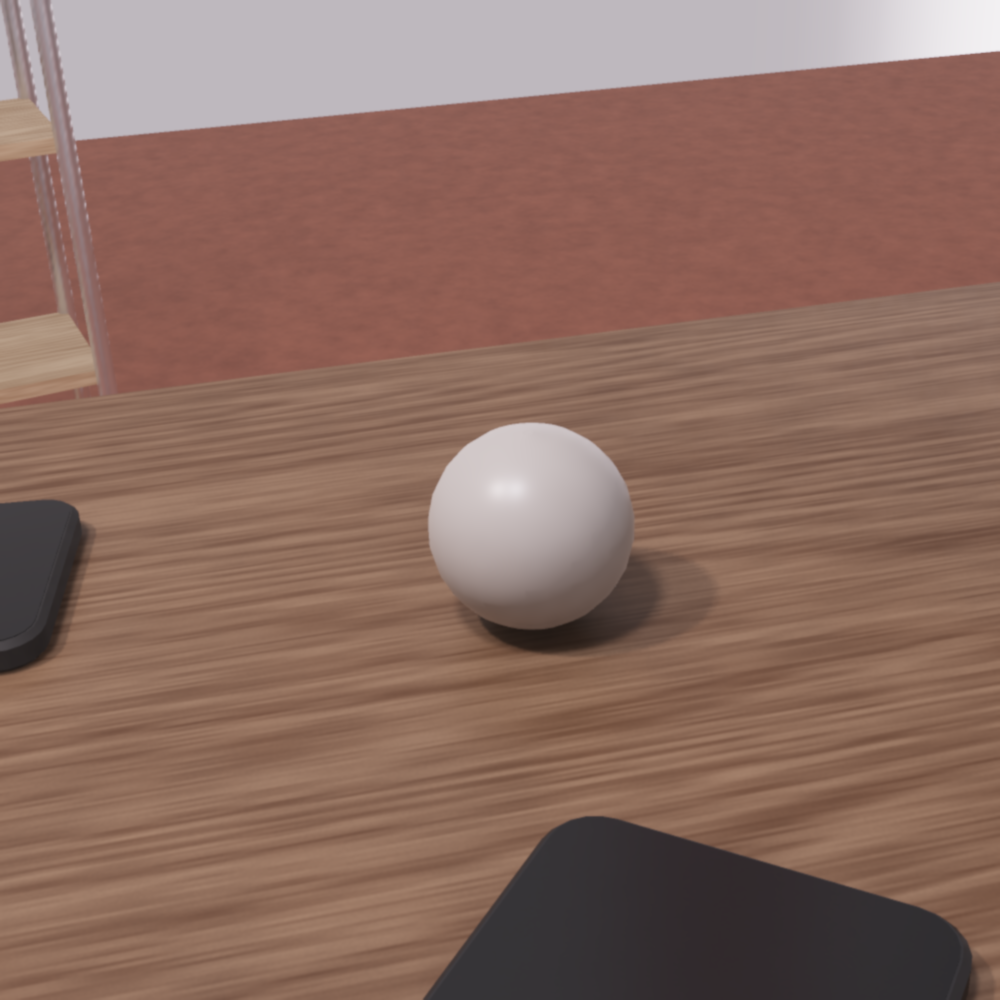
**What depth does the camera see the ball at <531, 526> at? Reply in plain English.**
Measured from the camera, the ball at <531, 526> is 0.332 m away.

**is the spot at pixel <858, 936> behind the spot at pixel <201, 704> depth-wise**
No.

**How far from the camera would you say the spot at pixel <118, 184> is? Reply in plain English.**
From where the picture was taken, the spot at pixel <118, 184> is about 4.145 m away.

